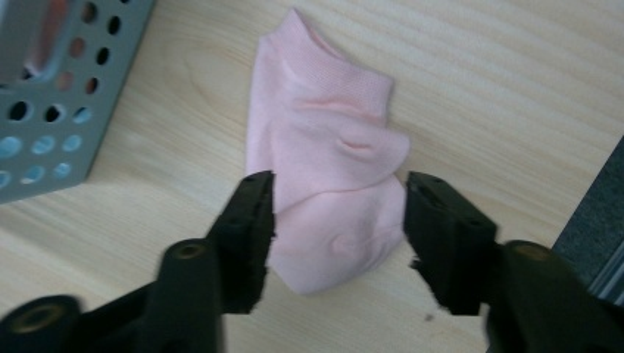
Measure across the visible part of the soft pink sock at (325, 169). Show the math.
Real size ≈ 12.3 cm
Opposite edges: (315, 291), (335, 51)
Size in the image = √((335 - 315)² + (291 - 51)²) = 241 px
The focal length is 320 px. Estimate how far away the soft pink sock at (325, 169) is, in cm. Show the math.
Distance from the camera = focal length × real size / size in the image = 320 × 12.3 / 241 = 16.3 cm
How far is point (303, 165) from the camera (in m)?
0.157
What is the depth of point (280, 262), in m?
0.171
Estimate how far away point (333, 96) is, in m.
0.155
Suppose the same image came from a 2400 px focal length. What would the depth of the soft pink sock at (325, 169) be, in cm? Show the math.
Distance from the camera = focal length × real size / size in the image = 2400 × 12.3 / 241 = 122.5 cm
